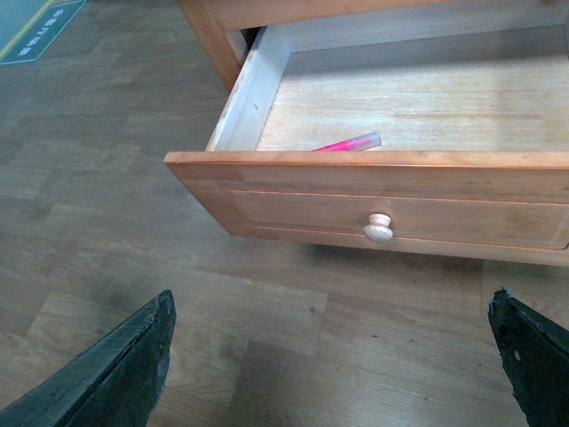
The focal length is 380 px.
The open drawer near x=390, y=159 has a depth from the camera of 26.0 centimetres.
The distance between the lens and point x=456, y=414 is 50.6 centimetres.
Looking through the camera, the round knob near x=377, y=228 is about 31.1 centimetres away.
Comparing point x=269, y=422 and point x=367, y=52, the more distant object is point x=269, y=422.
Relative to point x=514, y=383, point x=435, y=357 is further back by 46.1 centimetres.
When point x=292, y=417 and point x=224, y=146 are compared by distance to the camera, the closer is point x=224, y=146.
